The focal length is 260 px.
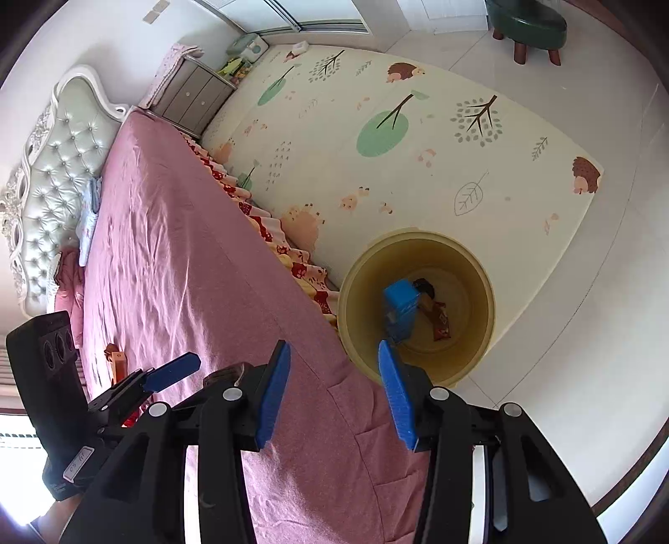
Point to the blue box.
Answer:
(401, 309)

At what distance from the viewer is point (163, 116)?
1.052 metres

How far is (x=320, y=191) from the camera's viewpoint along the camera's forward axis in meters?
0.848

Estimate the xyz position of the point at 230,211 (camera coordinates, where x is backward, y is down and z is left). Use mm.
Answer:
(-582, -172, 254)

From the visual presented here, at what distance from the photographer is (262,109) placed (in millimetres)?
1068

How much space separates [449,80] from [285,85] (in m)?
0.814

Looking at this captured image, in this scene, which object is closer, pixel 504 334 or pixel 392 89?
pixel 504 334

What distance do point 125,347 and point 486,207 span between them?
1.011m

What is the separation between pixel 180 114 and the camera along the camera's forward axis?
1123mm

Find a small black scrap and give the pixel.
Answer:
(422,286)

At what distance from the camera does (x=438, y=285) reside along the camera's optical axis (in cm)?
63.1

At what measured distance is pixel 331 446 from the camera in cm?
24.1

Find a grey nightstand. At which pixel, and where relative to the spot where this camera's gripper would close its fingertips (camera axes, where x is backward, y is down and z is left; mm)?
(192, 96), offset (-963, -1173, 862)

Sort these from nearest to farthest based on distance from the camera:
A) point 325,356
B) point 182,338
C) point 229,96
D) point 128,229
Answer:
1. point 182,338
2. point 325,356
3. point 128,229
4. point 229,96

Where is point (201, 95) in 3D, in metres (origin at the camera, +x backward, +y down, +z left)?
(-1.130, -1.156, 0.818)

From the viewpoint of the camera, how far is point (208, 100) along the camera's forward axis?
46.97 inches

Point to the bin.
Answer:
[459, 259]

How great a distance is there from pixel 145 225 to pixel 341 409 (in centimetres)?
52.2

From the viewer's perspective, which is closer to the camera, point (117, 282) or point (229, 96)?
point (117, 282)

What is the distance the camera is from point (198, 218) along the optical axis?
45.1 cm

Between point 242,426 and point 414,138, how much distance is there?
858 mm
